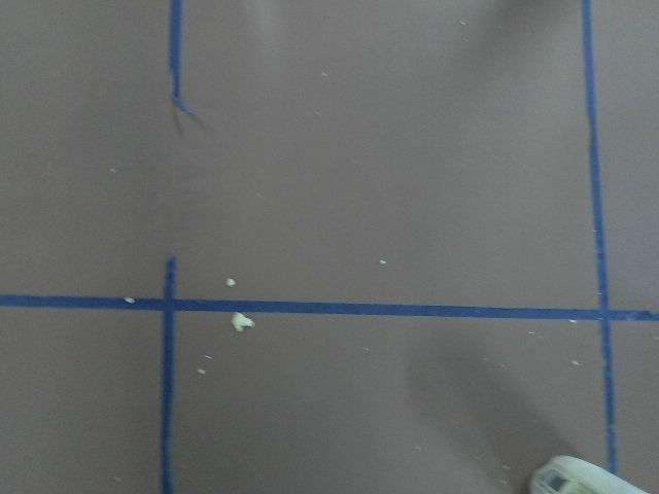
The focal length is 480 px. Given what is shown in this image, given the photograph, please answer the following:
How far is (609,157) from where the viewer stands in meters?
0.47

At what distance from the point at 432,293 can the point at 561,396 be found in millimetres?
154

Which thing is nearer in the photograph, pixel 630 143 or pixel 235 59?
pixel 235 59

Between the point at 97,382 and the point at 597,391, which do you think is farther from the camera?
the point at 597,391

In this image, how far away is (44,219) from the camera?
400 millimetres

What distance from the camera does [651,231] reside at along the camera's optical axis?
1.523 feet

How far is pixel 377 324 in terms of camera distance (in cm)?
42.7

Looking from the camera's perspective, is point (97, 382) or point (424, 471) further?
point (424, 471)

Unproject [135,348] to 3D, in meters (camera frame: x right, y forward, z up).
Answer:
(-0.163, 0.402, -0.084)

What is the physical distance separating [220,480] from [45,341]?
18.6 centimetres

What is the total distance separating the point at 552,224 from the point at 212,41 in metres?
0.36

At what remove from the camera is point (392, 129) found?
0.44m

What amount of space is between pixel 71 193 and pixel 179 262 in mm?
107

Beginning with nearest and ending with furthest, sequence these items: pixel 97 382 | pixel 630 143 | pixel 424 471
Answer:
1. pixel 97 382
2. pixel 424 471
3. pixel 630 143

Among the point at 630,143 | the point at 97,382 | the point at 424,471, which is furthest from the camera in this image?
the point at 630,143

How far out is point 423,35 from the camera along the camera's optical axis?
452 millimetres

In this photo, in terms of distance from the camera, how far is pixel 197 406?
0.40 m

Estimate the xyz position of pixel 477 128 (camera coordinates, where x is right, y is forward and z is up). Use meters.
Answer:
(0.139, 0.451, 0.114)

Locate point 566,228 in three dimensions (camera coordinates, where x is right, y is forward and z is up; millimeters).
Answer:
(226, 455, 19)

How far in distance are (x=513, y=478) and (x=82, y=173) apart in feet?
1.52

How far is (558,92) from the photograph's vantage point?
463 millimetres

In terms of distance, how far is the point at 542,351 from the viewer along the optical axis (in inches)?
17.44

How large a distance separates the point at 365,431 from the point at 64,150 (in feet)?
1.16
